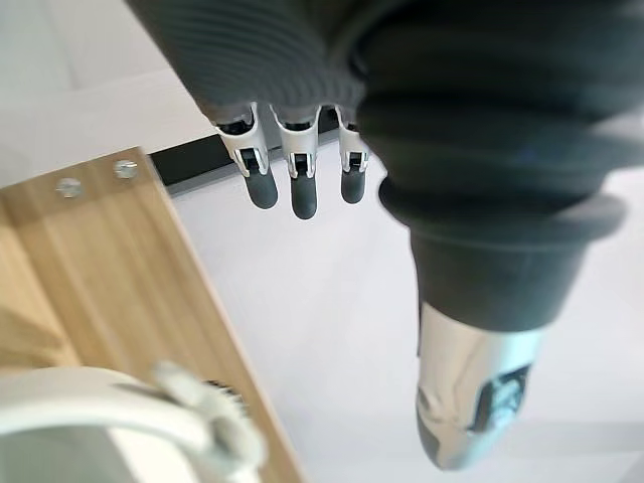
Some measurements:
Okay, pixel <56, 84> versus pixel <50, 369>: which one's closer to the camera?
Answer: pixel <50, 369>
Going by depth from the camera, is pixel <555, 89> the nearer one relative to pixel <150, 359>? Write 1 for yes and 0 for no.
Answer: 1
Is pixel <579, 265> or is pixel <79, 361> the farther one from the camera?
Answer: pixel <79, 361>
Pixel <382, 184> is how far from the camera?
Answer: 6.7cm
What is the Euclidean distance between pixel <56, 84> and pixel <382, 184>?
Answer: 21.0cm
